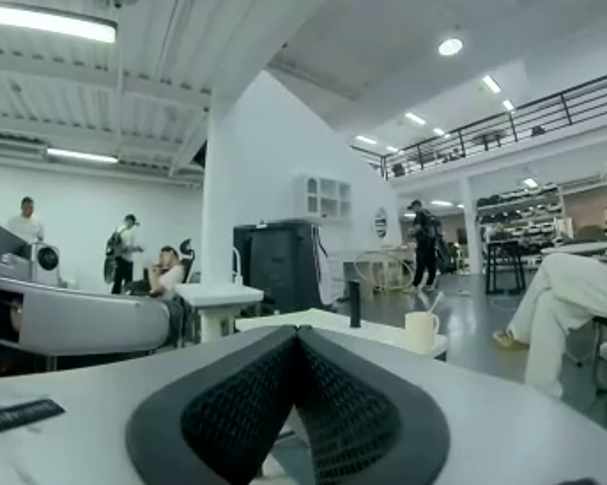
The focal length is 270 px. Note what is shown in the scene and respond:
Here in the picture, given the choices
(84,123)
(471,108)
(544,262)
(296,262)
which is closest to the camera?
(544,262)

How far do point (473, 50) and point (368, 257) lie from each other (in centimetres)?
551.4

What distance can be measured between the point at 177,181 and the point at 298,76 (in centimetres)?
394.5

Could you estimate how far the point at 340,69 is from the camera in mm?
6060

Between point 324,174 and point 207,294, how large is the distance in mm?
2944

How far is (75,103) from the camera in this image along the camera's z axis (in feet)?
8.085

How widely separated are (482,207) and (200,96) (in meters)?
5.874

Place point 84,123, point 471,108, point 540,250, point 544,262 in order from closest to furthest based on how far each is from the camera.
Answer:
point 544,262 → point 84,123 → point 540,250 → point 471,108

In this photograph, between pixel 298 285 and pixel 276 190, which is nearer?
pixel 298 285

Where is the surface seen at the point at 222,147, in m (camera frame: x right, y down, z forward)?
(-0.788, -0.889, 2.377)

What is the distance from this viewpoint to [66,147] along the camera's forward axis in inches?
134.63

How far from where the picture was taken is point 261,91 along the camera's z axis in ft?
11.488

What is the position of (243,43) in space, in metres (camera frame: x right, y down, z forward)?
(-0.494, -1.575, 1.734)

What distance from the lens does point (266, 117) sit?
11.513 ft

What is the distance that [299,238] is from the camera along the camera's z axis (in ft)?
7.509

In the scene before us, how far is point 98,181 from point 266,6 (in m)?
4.634

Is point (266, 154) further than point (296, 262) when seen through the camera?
Yes

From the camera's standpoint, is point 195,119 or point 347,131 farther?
point 347,131

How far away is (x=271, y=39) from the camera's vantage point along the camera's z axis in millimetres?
1588

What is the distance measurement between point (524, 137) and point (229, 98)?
6162 mm

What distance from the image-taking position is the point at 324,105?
724.7cm

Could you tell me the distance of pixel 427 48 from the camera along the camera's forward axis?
5107 mm

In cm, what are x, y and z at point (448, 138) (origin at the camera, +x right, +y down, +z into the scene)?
(376.2, -253.4, 599.4)
